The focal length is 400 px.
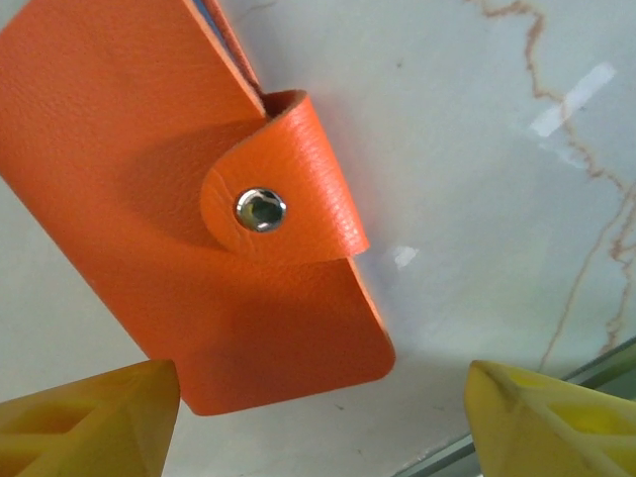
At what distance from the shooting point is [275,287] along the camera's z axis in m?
0.09

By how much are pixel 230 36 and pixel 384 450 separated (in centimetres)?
13.2

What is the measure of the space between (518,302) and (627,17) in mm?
61

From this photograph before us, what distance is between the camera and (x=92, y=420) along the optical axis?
64 millimetres

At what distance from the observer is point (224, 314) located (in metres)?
0.10

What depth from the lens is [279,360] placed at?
104 mm

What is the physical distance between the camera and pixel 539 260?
0.299 feet

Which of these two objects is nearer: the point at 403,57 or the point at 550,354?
the point at 403,57

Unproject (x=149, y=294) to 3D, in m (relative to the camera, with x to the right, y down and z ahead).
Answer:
(-0.044, 0.014, 0.102)

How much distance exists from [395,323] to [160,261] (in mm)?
63

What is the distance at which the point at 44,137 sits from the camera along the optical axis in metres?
0.09

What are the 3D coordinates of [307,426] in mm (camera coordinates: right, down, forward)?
(-4, 66, 138)

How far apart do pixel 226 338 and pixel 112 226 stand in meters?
0.04

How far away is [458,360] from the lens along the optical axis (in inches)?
4.33

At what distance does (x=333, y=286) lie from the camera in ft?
0.29

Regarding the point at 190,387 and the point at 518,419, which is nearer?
the point at 518,419

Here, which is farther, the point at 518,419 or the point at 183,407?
the point at 183,407

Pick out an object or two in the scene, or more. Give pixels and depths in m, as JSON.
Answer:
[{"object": "holder", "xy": [177, 167], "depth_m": 0.083}, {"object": "silver snap", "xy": [260, 209], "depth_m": 0.079}]
